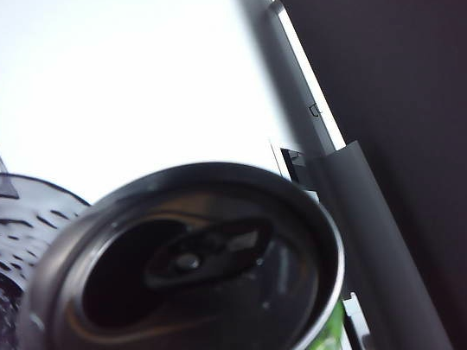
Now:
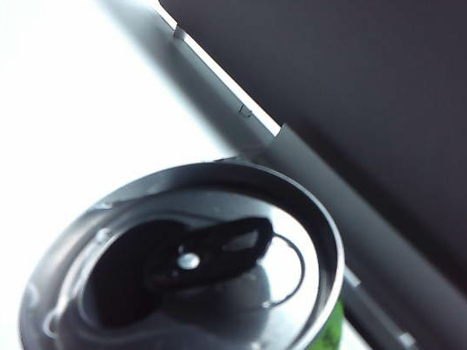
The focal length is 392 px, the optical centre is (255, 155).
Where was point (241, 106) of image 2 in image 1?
[313, 103]
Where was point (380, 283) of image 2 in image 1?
[392, 331]
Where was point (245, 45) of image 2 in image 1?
[343, 47]
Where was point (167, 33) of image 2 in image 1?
[265, 1]
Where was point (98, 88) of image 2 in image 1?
[197, 31]
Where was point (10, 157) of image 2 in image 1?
[112, 69]
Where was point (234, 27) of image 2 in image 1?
[340, 25]
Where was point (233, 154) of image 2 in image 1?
[296, 149]
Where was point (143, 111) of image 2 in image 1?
[230, 71]
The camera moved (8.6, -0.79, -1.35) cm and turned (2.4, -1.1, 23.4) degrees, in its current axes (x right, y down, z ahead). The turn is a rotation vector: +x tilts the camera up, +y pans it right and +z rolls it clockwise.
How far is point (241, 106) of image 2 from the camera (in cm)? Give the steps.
Match in image 1: (313, 103)
Lens distortion: small
With the camera's turn undone = (313, 103) rotated by (-2.4, 1.1, -23.4) degrees = (298, 99)
Parallax in x = 298 − 241 = 57 px
Pixels from centre = 298 − 255 = 43 px
Depth = (focal length × move right − pixels from centre × move ahead) / parallax = (392 × 8.6 − 43 × (-1.35)) / 57 = (3371.2 − (-58.05)) / 57 = 3429.25 / 57 = 60.2 cm
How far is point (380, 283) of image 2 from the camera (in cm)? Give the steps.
Match in image 1: (392, 331)
Lens distortion: small
With the camera's turn undone = (392, 331) rotated by (-2.4, 1.1, -23.4) degrees = (466, 279)
Parallax in x = 466 − 380 = 86 px
Pixels from centre = 466 − 255 = 211 px
Depth = (focal length × move right − pixels from centre × move ahead) / parallax = (392 × 8.6 − 211 × (-1.35)) / 86 = (3371.2 − (-284.85)) / 86 = 3656.05 / 86 = 42.5 cm
